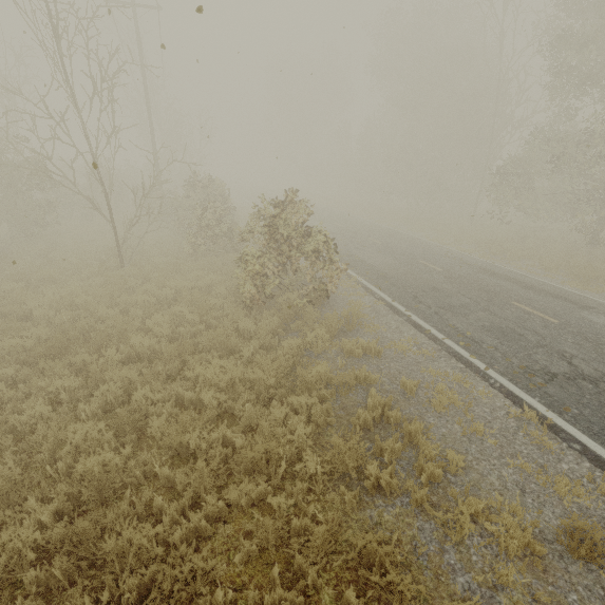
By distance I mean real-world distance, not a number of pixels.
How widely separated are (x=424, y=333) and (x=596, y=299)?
7.43 metres

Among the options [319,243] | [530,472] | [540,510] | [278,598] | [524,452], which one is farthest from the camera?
[319,243]

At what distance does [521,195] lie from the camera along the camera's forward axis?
61.1ft

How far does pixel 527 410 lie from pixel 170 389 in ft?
21.2

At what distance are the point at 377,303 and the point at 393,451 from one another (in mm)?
6190

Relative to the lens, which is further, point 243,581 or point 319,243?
point 319,243

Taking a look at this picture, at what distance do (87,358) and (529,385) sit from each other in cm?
887

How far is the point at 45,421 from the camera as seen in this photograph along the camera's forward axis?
5688 mm

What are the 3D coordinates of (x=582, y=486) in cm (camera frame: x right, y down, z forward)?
(399, 261, 468)

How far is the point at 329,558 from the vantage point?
3.92 metres

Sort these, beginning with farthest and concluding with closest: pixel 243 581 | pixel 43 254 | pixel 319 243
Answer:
pixel 43 254 → pixel 319 243 → pixel 243 581

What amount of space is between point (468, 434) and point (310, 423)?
2.65m

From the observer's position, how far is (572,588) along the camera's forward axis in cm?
351

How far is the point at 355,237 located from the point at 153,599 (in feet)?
59.1

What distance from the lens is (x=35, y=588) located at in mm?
3525

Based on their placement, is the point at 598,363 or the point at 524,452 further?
the point at 598,363

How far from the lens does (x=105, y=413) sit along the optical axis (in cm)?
609

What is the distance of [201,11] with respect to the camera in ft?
6.41

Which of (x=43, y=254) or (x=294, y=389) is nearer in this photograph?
(x=294, y=389)

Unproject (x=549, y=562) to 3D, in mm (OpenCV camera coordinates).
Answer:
(2823, 2964, 3745)

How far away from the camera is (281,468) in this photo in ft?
15.3

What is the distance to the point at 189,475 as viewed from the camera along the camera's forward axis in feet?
14.6
